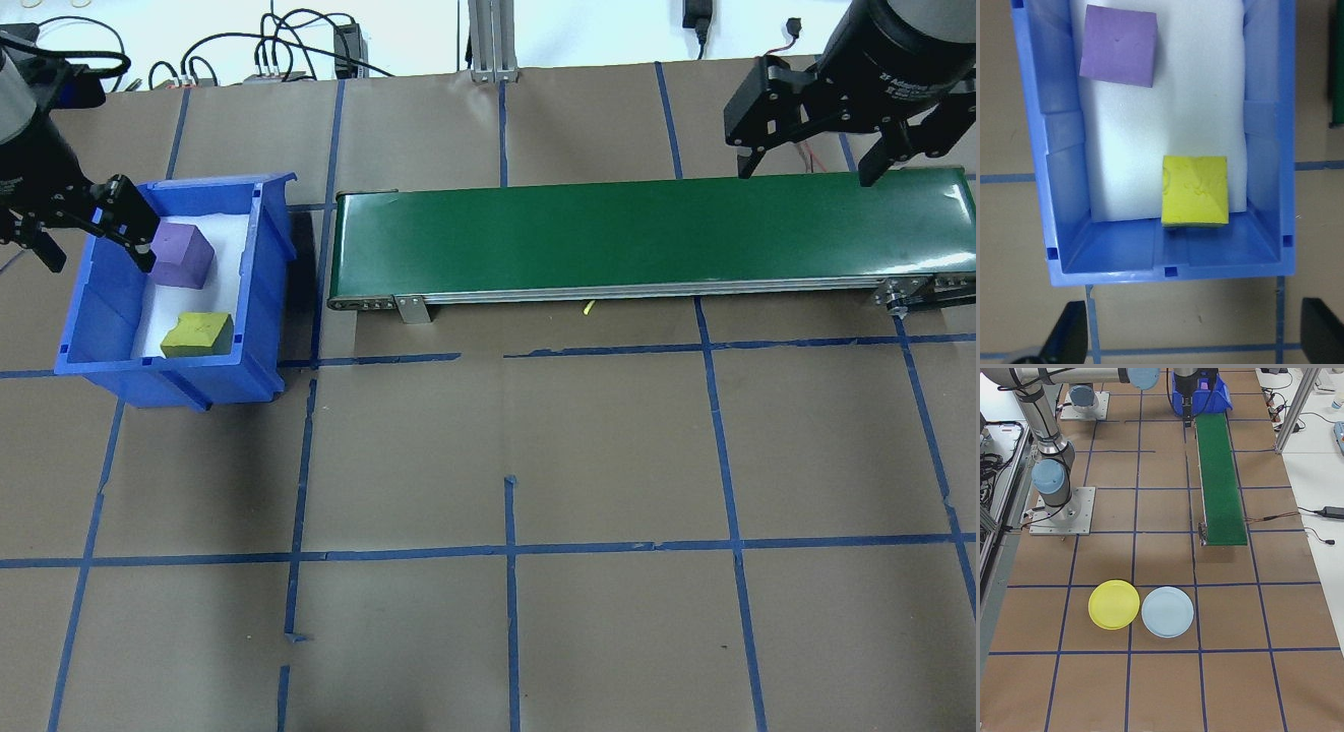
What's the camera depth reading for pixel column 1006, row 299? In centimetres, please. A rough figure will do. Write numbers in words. Forty-five centimetres.
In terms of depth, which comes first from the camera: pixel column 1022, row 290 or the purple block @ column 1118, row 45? The purple block @ column 1118, row 45.
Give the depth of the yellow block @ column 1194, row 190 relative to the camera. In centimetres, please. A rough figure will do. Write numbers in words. Thirty-two centimetres.
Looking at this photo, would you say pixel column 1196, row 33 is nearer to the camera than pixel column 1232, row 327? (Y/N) Y.
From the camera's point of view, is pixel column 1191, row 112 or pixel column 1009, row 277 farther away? Pixel column 1009, row 277.
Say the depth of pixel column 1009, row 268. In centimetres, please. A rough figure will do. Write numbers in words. Forty-four centimetres.
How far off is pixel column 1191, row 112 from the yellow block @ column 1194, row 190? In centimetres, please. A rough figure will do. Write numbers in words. Ten centimetres.
